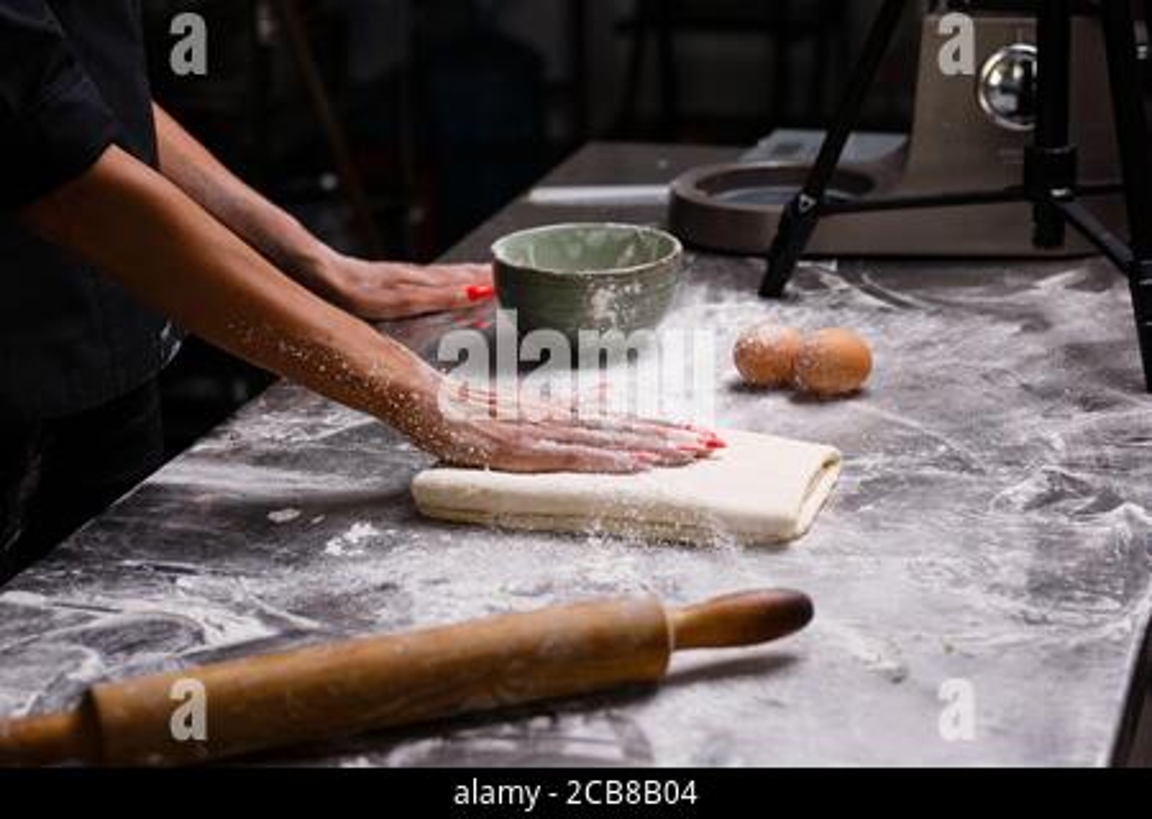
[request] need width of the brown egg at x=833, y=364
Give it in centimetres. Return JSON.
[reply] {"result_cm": 4.3}
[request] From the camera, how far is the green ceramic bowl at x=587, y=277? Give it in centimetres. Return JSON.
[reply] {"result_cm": 185.8}
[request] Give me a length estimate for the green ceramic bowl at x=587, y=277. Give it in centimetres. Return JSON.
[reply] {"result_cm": 12.8}
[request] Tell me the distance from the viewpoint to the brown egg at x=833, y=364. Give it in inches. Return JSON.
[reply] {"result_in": 70.4}
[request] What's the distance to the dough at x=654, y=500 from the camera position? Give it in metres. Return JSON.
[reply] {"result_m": 1.593}
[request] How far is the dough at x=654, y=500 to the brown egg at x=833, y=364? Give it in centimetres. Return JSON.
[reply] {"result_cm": 24.7}
